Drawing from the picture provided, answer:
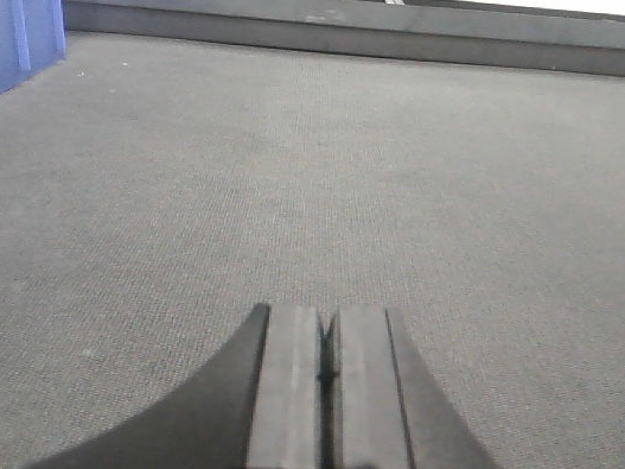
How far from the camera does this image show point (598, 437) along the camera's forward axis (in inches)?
10.35

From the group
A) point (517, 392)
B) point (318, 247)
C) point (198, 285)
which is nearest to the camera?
point (517, 392)

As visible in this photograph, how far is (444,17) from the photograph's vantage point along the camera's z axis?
2.969 ft

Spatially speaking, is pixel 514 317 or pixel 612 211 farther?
pixel 612 211

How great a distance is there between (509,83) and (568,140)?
0.788ft

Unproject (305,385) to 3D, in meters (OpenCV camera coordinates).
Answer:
(-0.001, 0.023, 0.088)

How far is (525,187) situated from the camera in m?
0.51

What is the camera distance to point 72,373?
0.880ft

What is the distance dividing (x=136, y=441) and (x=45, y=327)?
25.2 centimetres

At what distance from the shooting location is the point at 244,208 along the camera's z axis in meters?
0.43

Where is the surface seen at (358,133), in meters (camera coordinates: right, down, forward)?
(0.047, -0.103, 0.592)

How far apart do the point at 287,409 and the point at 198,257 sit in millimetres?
291

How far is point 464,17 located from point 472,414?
2.548 feet

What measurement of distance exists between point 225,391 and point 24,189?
397 millimetres

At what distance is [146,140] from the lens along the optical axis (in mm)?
527

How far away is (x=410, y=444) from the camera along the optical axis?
0.08m

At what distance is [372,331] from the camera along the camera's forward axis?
0.341 feet

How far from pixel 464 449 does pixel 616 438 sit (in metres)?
0.23

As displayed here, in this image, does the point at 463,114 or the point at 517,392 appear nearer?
the point at 517,392

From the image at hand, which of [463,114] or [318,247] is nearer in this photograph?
[318,247]

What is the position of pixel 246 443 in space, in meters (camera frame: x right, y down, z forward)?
(-0.008, 0.025, 0.072)

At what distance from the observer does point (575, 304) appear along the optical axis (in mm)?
357

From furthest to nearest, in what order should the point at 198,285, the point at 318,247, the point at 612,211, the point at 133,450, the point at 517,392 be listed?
the point at 612,211 → the point at 318,247 → the point at 198,285 → the point at 517,392 → the point at 133,450
